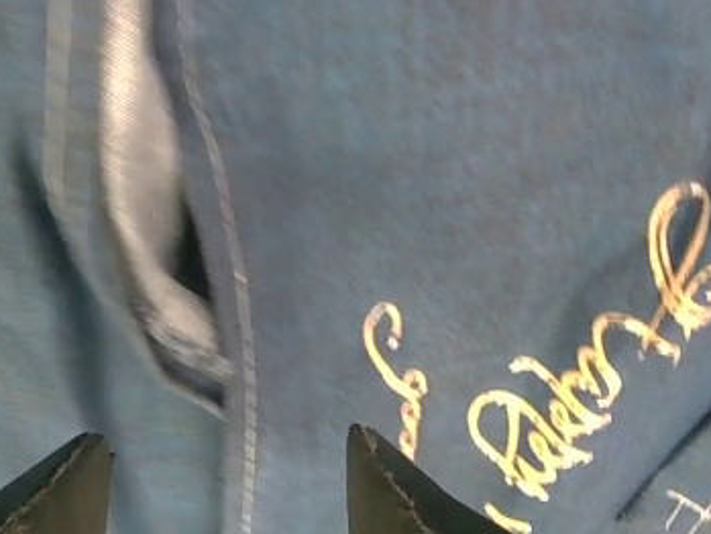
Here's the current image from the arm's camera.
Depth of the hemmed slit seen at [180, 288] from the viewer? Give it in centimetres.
17.7

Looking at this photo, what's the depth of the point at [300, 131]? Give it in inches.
6.4

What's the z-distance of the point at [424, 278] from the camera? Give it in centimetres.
19.0

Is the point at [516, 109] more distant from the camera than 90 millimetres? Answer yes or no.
Yes.

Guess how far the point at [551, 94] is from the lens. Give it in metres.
0.170

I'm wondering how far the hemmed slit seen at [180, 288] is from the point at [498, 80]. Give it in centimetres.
7.9

